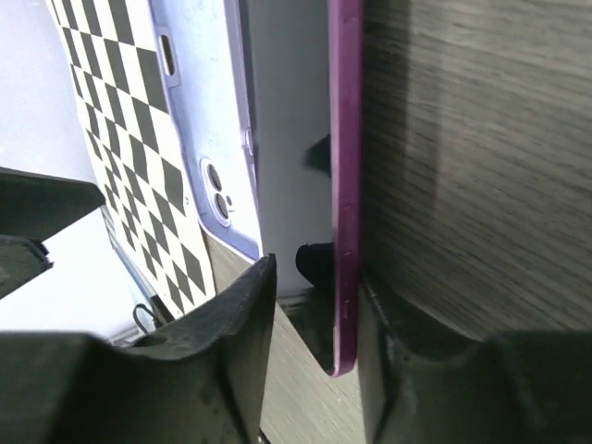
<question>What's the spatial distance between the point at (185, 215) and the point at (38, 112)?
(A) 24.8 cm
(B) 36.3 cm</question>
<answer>B</answer>
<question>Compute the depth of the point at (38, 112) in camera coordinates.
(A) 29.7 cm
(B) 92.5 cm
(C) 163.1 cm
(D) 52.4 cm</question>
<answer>D</answer>
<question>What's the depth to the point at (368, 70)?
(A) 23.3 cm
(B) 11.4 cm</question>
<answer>B</answer>
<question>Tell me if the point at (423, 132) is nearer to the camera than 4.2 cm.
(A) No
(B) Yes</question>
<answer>A</answer>
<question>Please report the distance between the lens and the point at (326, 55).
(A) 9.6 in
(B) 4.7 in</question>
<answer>B</answer>
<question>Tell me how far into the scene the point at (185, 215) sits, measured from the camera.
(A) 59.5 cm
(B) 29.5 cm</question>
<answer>B</answer>
